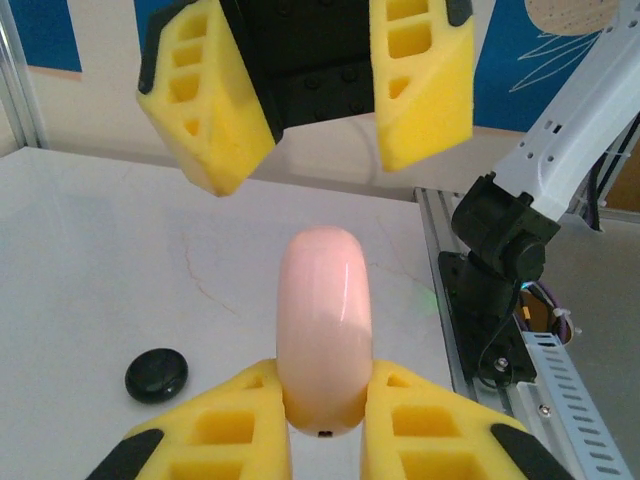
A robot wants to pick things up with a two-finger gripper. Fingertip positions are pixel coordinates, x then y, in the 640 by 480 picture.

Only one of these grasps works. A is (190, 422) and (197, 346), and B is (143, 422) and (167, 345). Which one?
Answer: B

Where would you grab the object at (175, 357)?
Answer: [[112, 395], [200, 367]]

